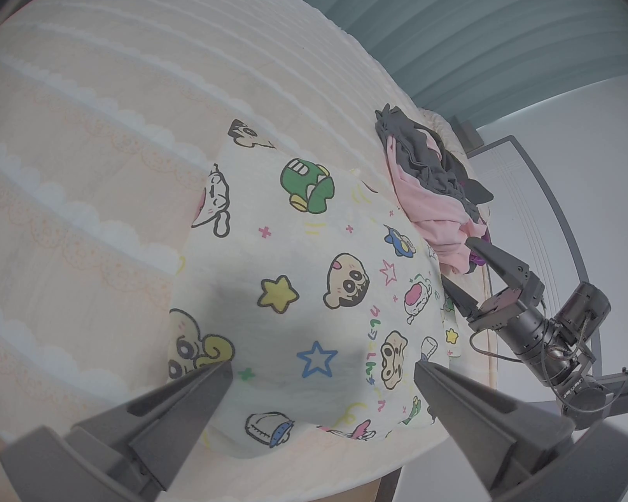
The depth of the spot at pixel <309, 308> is 11 centimetres.
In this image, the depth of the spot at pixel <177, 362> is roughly 8 centimetres.
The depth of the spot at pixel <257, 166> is 13 centimetres.
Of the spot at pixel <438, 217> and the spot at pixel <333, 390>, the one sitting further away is the spot at pixel <438, 217>.
